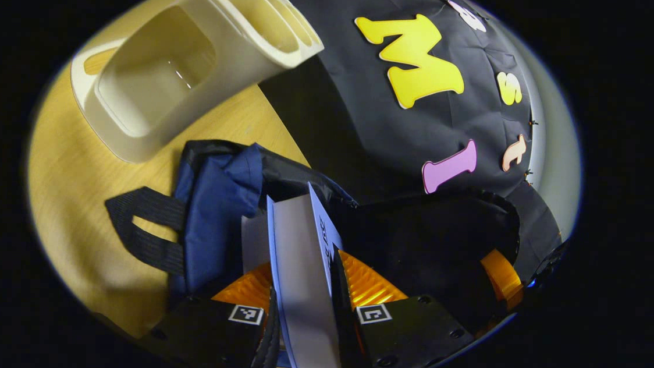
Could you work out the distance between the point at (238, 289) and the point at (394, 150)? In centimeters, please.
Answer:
55.1 cm.
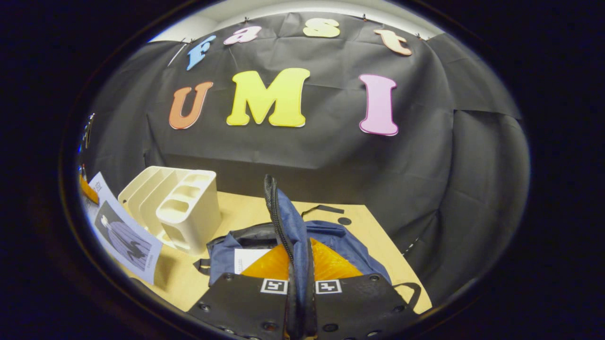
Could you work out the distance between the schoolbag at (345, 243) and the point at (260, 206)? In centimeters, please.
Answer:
38.6 cm.
